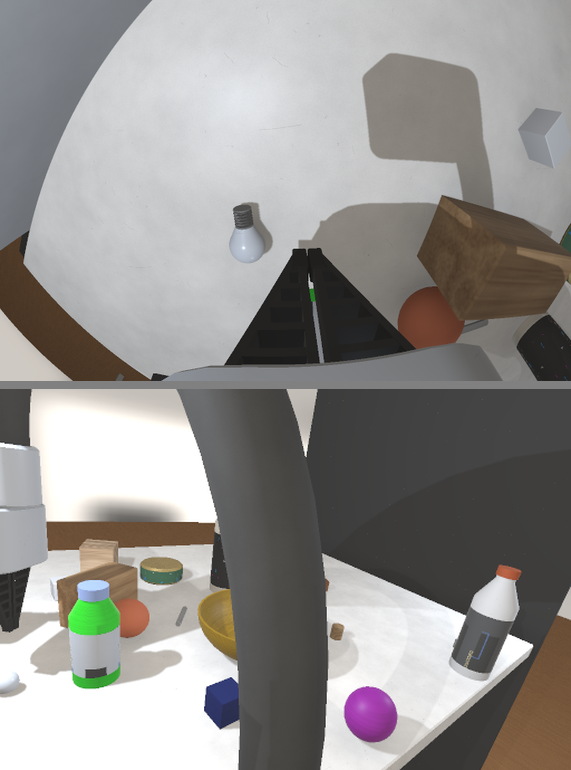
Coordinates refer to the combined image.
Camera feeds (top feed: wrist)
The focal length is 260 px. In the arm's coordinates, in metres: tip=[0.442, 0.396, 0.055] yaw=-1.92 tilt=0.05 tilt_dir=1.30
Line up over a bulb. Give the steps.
Bulb: at (246, 236)
Where the gripper would land: (304, 211)
Offset right in the picture ~ -0.036 m
Offset up in the picture ~ -0.008 m
Picture right, in the arm's axes = (cos(yaw), sin(yaw)) = (cos(-1.92), sin(-1.92)) = (-0.342, -0.940)
Picture up, in the arm's axes = (-sin(yaw), cos(yaw)) = (0.940, -0.342)
Move = offset right * picture right + offset up * picture up = -0.036 * (-0.342, -0.940) + (-0.008) * (0.940, -0.342) = (0.005, 0.037) m
New position = tip + move = (0.442, 0.396) + (0.005, 0.037) = (0.447, 0.433) m
Distance to move = sqrt(0.005**2 + 0.037**2) = 0.037 m
Lined up already (within 0.02 m)? 0.037 >= 0.02, so no
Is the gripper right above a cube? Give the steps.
Cube: at (545, 136)
Where the gripper would land: (304, 211)
Offset right in the picture ~ 0.170 m
Offset up in the picture ~ 0.068 m
Picture right, in the arm's axes = (cos(yaw), sin(yaw)) = (cos(-1.92), sin(-1.92)) = (-0.342, -0.940)
Picture up, in the arm's axes = (-sin(yaw), cos(yaw)) = (0.940, -0.342)
Move = offset right * picture right + offset up * picture up = 0.170 * (-0.342, -0.940) + 0.068 * (0.940, -0.342) = (0.006, -0.183) m
New position = tip + move = (0.442, 0.396) + (0.006, -0.183) = (0.448, 0.213) m
Distance to move = sqrt(0.006**2 + (-0.183)**2) = 0.183 m
Lined up (within 0.02 m)? 0.183 >= 0.02, so no
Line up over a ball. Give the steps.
Ball: at (429, 319)
Where the gripper would land: (304, 211)
Offset right in the picture ~ 0.089 m
Offset up in the picture ~ -0.064 m
Picture right, in the arm's axes = (cos(yaw), sin(yaw)) = (cos(-1.92), sin(-1.92)) = (-0.342, -0.940)
Picture up, in the arm's axes = (-sin(yaw), cos(yaw)) = (0.940, -0.342)
Move = offset right * picture right + offset up * picture up = 0.089 * (-0.342, -0.940) + (-0.064) * (0.940, -0.342) = (-0.091, -0.062) m
New position = tip + move = (0.442, 0.396) + (-0.091, -0.062) = (0.351, 0.334) m
Distance to move = sqrt((-0.091)**2 + (-0.062)**2) = 0.110 m
Lined up already (within 0.02 m)? 0.110 >= 0.02, so no
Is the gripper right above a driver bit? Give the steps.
Driver bit: at (475, 326)
Where the gripper would land: (304, 211)
Offset right in the picture ~ 0.190 m
Offset up in the picture ~ -0.134 m
Picture right, in the arm's axes = (cos(yaw), sin(yaw)) = (cos(-1.92), sin(-1.92)) = (-0.342, -0.940)
Picture up, in the arm's axes = (-sin(yaw), cos(yaw)) = (0.940, -0.342)
Move = offset right * picture right + offset up * picture up = 0.190 * (-0.342, -0.940) + (-0.134) * (0.940, -0.342) = (-0.191, -0.133) m
New position = tip + move = (0.442, 0.396) + (-0.191, -0.133) = (0.251, 0.263) m
Distance to move = sqrt((-0.191)**2 + (-0.133)**2) = 0.233 m
Lined up (within 0.02 m)? 0.233 >= 0.02, so no
